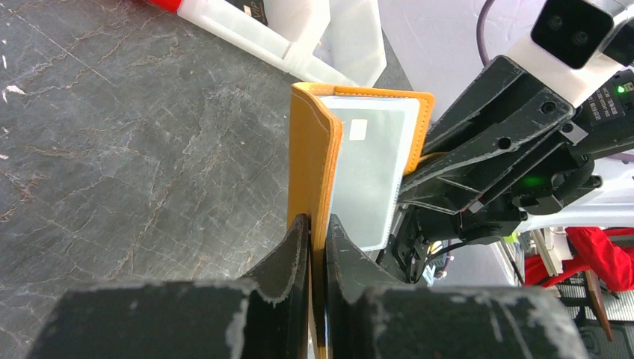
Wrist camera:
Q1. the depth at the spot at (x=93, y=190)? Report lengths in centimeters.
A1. 20.7

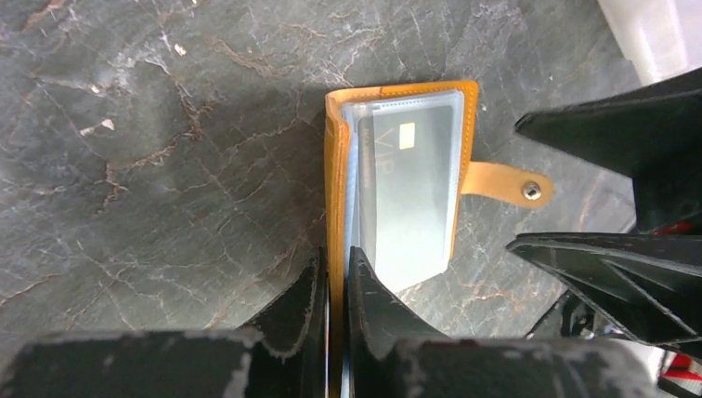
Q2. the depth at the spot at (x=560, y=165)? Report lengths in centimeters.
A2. 30.8

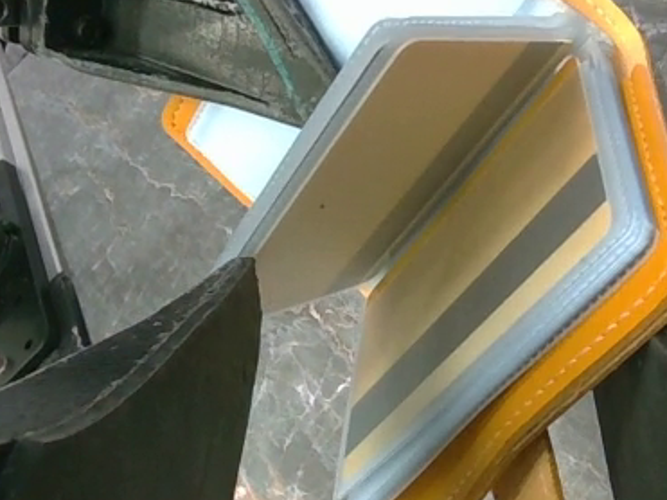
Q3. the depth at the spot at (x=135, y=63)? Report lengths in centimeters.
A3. 20.1

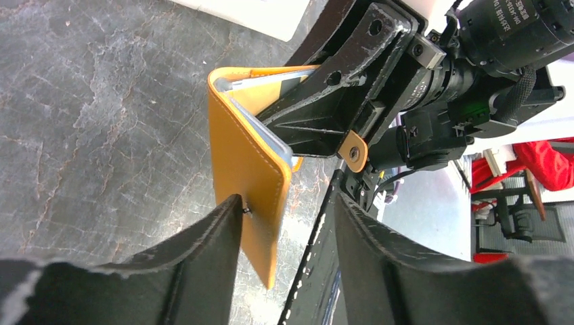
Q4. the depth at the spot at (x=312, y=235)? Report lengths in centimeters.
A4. 35.8

